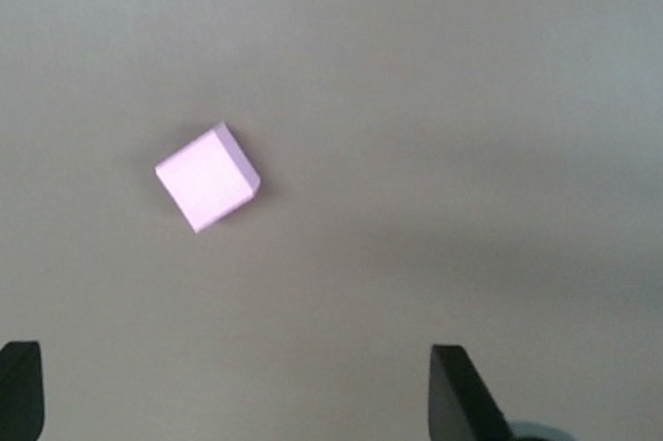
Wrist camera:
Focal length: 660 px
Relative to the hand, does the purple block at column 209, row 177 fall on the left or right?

Left

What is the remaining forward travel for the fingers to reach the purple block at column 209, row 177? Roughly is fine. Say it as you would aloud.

Thirty-eight centimetres

